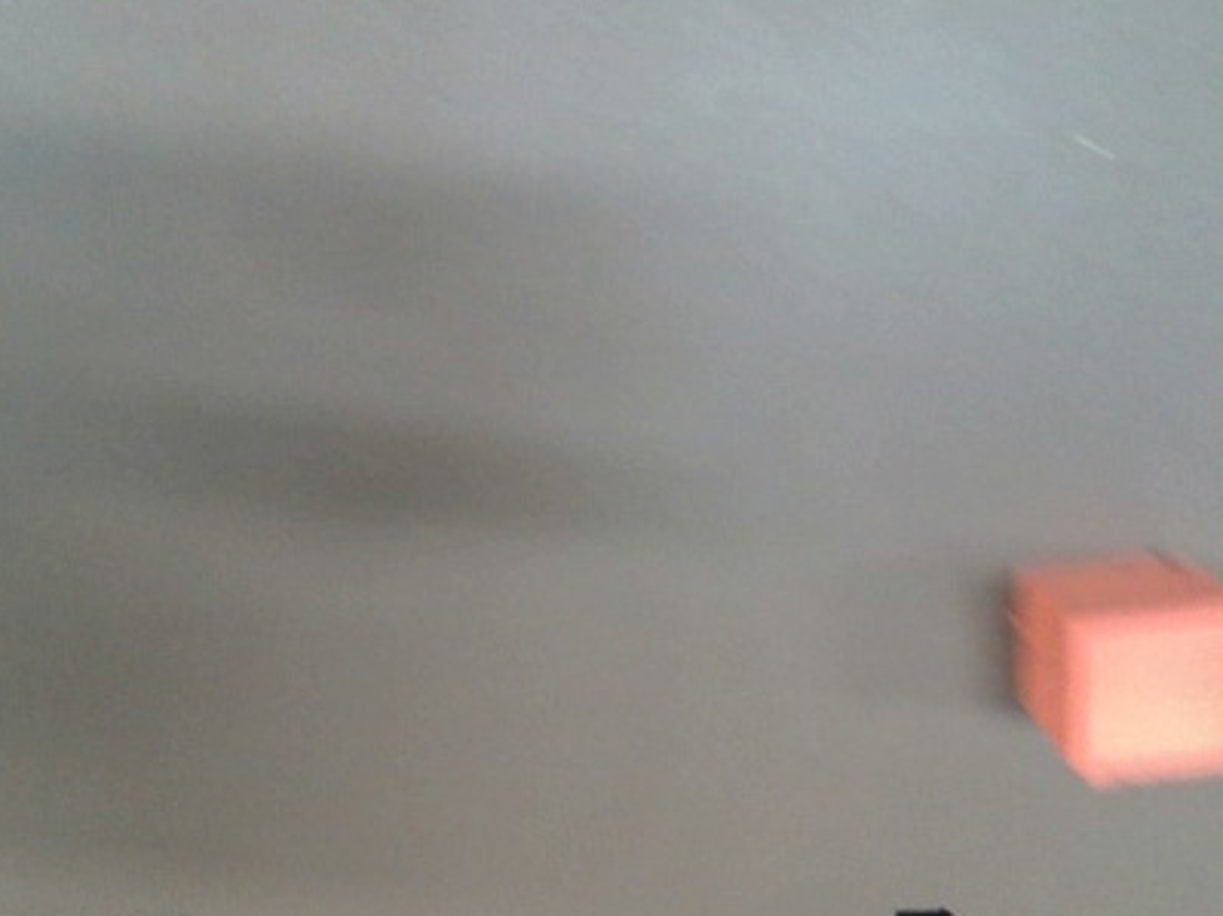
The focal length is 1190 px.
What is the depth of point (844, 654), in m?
0.47
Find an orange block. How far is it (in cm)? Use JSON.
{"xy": [1141, 654], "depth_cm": 40.6}
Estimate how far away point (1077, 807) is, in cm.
49.1
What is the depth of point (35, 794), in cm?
48.9
